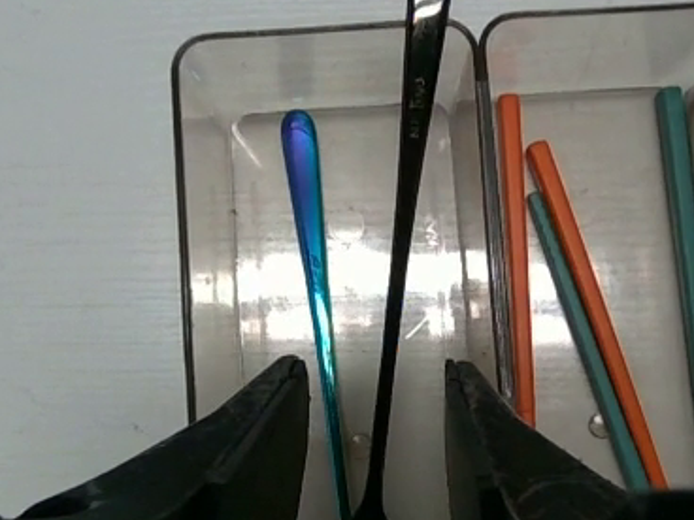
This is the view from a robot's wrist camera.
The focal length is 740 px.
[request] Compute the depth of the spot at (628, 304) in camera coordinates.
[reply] 239 mm
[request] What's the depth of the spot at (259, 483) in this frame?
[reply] 84 mm
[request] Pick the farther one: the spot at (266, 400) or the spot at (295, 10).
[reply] the spot at (295, 10)
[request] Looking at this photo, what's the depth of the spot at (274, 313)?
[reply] 244 mm
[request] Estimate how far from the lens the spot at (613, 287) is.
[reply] 240 mm
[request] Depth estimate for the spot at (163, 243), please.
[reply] 249 mm
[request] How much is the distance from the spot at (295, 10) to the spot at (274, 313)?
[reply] 103 mm
